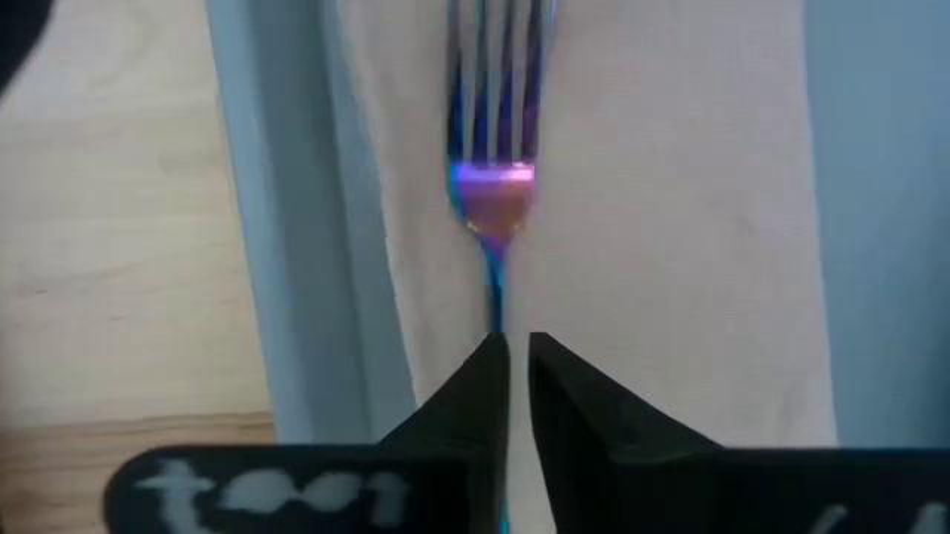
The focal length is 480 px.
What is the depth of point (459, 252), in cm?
14.3
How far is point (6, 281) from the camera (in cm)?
14.2
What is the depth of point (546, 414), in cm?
8.5
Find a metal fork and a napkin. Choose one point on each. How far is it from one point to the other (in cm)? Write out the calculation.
Metal fork: pixel (499, 34), depth ≈ 13.1 cm
Napkin: pixel (664, 275), depth ≈ 14.5 cm
Gap across the image ≈ 8.3 cm
Depth gap = 14.5 - 13.1 = 1.4 cm
Total distance = √(gap across the image² + depth gap²) = √(8.3² + 1.4²) = 8.4 cm
